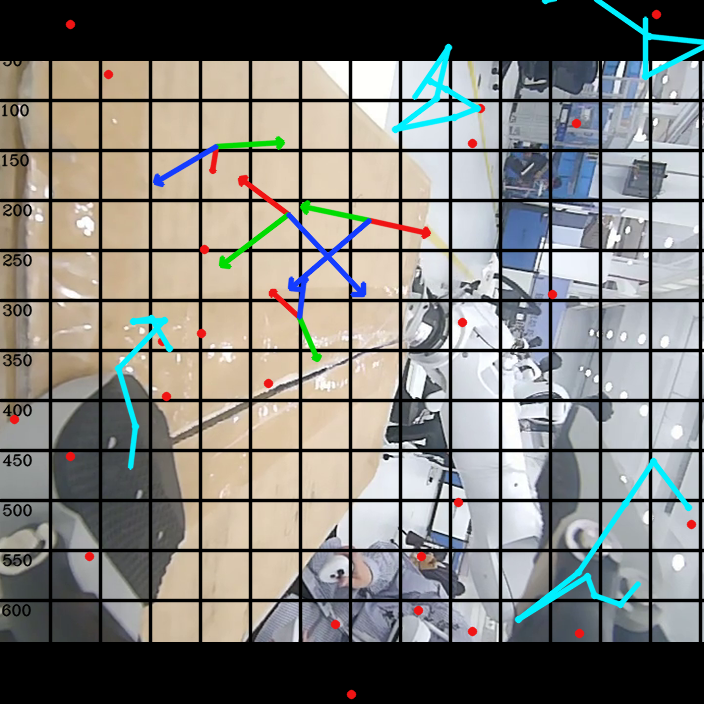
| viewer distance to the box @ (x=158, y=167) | 102 millimetres. |
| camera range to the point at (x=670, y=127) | 7274 millimetres. |
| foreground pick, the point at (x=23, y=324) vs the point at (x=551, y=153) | The point at (x=23, y=324). |
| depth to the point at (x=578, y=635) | 60 millimetres. |
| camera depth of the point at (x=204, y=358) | 133 millimetres. |
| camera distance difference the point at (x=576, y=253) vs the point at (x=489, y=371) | 7265 millimetres. |
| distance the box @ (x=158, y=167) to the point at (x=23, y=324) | 44 millimetres. |
